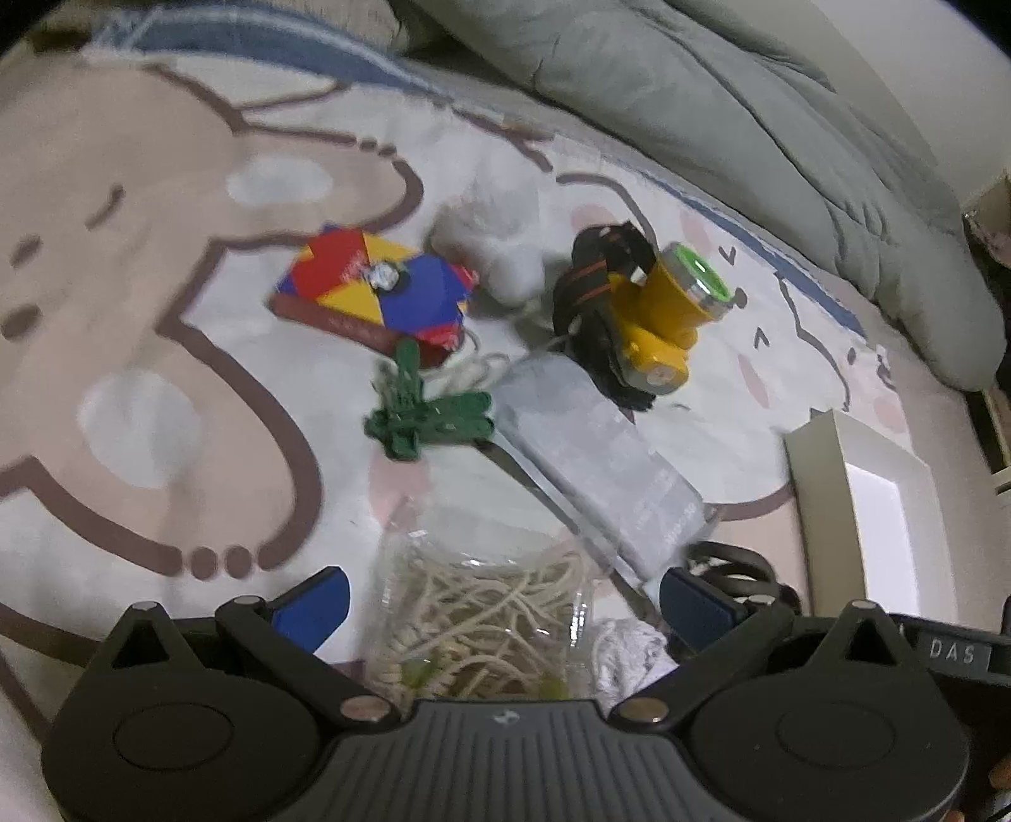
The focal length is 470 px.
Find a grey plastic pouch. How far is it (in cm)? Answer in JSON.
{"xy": [596, 451], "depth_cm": 22.3}
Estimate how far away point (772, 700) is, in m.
0.056
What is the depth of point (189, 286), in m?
0.178
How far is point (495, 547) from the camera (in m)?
0.200
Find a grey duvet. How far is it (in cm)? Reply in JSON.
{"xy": [727, 101], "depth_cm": 41.6}
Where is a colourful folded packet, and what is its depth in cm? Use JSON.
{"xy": [376, 288], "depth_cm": 21.0}
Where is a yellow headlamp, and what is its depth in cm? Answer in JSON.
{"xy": [657, 315], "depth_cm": 24.2}
